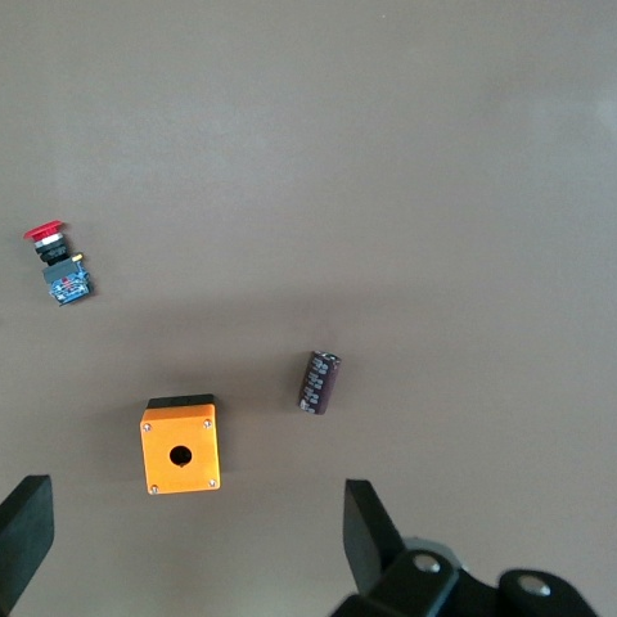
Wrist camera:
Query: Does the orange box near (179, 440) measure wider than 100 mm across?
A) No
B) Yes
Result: A
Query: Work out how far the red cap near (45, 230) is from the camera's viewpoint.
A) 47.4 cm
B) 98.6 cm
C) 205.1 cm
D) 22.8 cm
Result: A
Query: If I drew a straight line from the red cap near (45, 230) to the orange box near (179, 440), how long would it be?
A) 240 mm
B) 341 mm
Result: A
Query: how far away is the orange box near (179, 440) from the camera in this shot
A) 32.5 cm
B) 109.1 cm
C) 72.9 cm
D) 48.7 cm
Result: D
